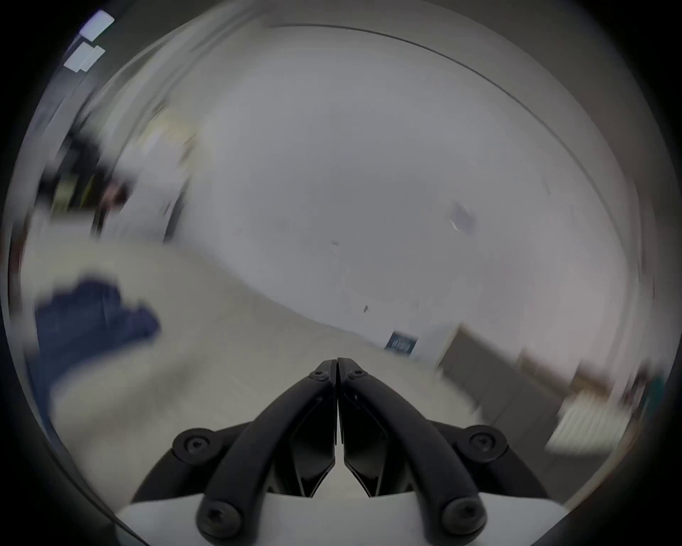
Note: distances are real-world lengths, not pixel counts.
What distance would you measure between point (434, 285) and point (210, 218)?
1599mm

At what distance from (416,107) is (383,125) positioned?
325mm

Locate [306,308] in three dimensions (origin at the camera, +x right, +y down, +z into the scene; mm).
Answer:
(-214, 215, 1222)

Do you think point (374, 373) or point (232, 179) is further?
point (232, 179)

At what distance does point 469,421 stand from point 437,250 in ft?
3.104

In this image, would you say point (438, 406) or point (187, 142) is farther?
point (187, 142)

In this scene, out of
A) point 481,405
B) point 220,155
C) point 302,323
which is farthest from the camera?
point 220,155

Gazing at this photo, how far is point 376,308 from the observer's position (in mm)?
1198

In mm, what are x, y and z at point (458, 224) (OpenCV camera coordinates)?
(740, -313, 1122)

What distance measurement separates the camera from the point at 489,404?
0.549 meters

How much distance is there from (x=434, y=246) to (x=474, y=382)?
801 millimetres

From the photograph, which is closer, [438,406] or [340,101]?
[438,406]

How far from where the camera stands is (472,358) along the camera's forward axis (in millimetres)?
814

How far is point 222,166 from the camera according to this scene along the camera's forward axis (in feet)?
3.958

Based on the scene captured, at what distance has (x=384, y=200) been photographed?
1148mm

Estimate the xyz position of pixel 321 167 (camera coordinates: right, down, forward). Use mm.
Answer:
(-127, -665, 1160)

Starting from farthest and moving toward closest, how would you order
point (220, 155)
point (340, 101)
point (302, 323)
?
point (220, 155), point (340, 101), point (302, 323)

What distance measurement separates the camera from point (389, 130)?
1.099m

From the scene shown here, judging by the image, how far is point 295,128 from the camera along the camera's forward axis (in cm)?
114.8

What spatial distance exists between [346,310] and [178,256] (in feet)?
3.620

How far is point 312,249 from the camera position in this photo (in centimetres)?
119.9

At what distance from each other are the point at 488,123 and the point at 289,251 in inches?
71.47

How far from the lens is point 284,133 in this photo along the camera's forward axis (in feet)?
3.793
